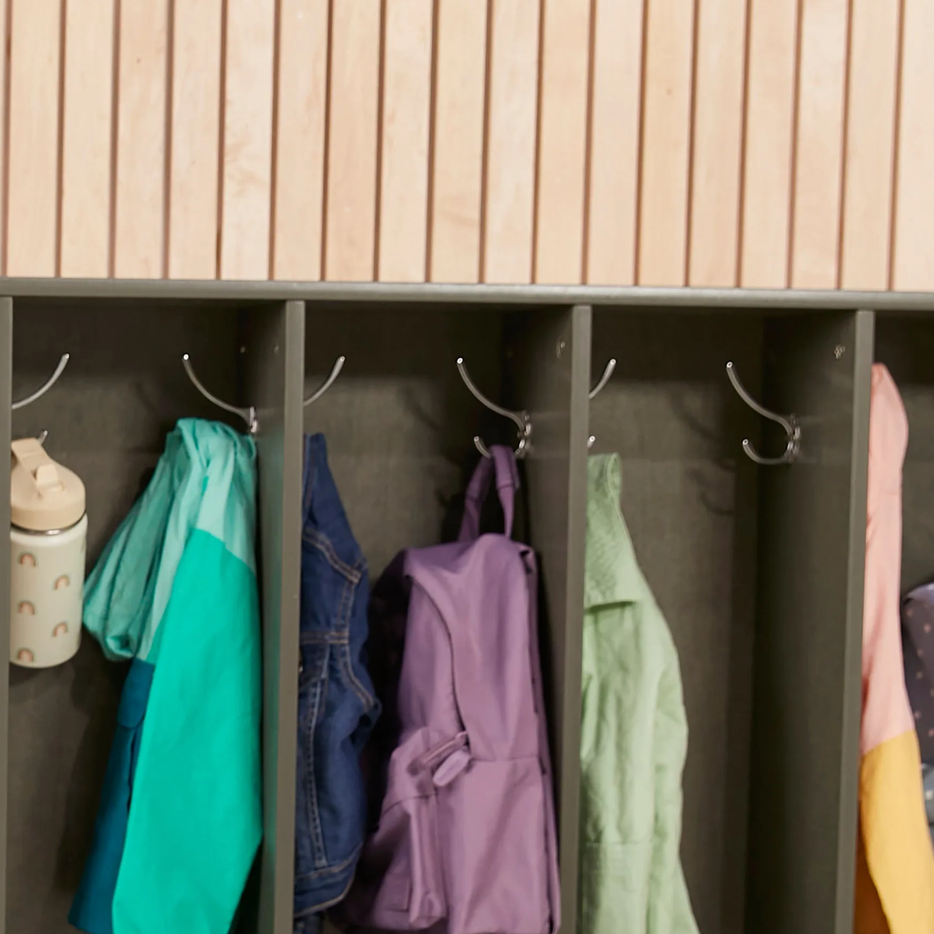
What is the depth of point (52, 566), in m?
2.656
